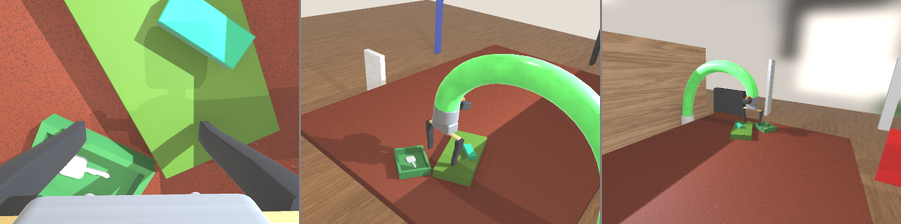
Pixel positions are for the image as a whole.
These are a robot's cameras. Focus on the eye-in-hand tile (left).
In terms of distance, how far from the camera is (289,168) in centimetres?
22.0

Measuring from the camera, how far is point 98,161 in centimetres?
20.8

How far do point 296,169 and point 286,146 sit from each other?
36mm

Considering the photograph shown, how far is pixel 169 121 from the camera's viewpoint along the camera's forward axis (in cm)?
16.5

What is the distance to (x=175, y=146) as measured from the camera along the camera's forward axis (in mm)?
173

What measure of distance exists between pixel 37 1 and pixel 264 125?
0.745 feet

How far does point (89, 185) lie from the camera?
0.219 meters

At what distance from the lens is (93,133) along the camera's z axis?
196mm

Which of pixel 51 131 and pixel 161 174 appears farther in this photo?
pixel 161 174

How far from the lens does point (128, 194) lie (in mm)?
215

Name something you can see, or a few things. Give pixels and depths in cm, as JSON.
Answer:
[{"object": "box", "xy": [175, 80], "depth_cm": 15.3}, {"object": "block", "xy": [206, 30], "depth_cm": 12.6}, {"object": "tray", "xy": [97, 183], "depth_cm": 21.8}, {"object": "key", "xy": [80, 168], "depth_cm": 20.7}]

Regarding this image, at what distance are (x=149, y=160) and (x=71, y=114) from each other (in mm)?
96

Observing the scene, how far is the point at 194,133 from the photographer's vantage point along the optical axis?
6.66 inches

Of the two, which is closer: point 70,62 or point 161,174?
point 70,62

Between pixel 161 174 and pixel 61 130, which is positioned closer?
pixel 61 130

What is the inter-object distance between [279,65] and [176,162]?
0.139 meters

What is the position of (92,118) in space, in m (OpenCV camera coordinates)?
(-0.060, 0.007, 0.195)

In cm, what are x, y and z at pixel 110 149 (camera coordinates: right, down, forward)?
(-3.9, 3.8, 18.6)
